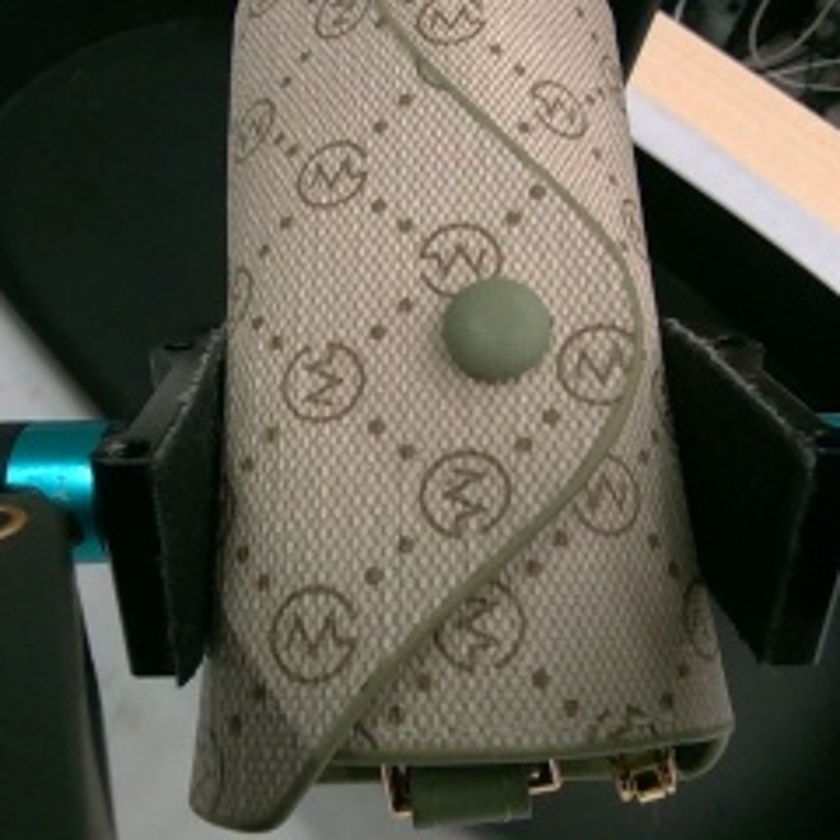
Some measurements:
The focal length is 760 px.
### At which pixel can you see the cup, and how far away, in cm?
No cup in view, so I can't say.

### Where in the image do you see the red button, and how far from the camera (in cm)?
I can't tell, because I don't see any red button.

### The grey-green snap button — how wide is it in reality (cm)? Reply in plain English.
Around 1.2 cm, I'd say.

